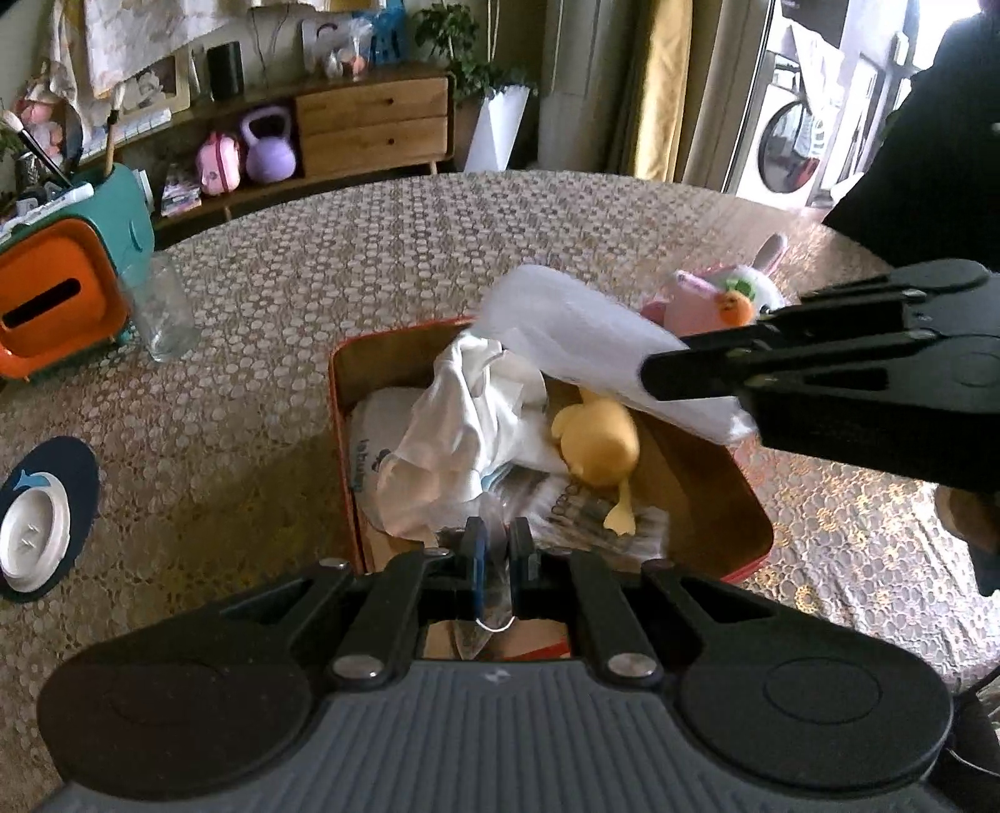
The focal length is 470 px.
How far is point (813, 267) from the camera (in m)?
0.504
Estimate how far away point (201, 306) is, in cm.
36.9
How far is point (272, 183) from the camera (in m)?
1.303
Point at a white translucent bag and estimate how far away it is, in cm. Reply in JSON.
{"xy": [575, 332], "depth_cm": 18.5}
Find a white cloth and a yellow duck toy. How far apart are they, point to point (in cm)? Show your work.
White cloth: at (463, 426), depth ≈ 23.2 cm
Yellow duck toy: at (597, 438), depth ≈ 23.5 cm
Offset across the image ≈ 6.8 cm
Depth offset = 23.5 − 23.2 = 0.3 cm
Distance = √(offset across the image² + depth offset²) = √(6.8² + 0.3²) = 6.8 cm
